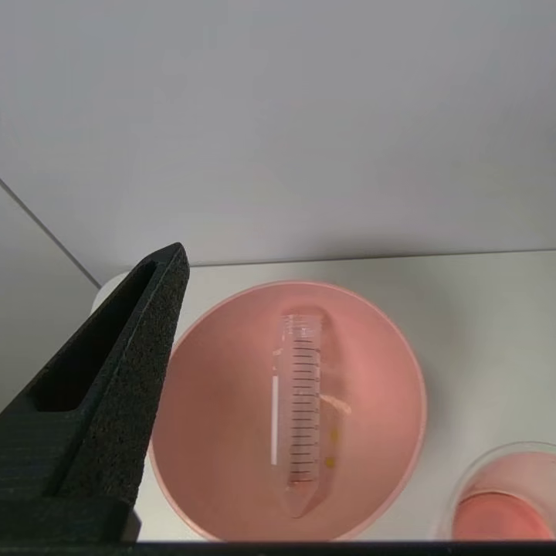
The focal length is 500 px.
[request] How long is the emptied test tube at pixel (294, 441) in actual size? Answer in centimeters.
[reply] Approximately 12.1 centimeters.
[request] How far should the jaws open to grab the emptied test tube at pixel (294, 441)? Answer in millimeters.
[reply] Approximately 28 millimeters.
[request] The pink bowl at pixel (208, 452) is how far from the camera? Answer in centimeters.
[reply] Approximately 30.0 centimeters.
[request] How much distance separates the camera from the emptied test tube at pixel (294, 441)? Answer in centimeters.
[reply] Approximately 29.3 centimeters.
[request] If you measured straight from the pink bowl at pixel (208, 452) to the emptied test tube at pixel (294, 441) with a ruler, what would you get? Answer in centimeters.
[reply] Approximately 5.4 centimeters.
